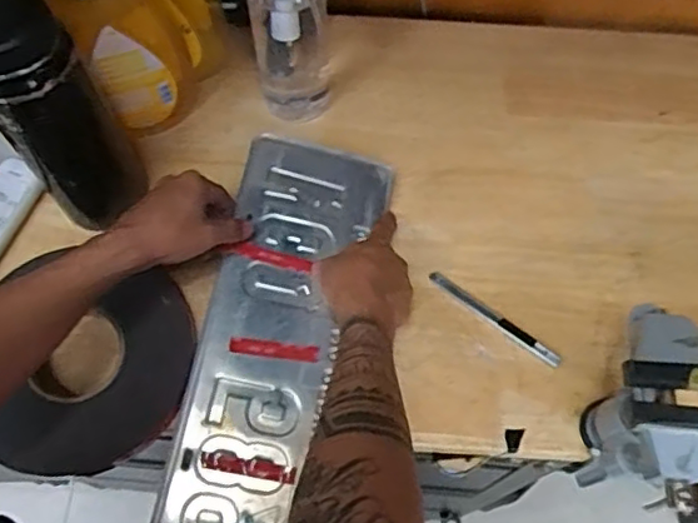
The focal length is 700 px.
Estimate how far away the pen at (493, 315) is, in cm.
62.4
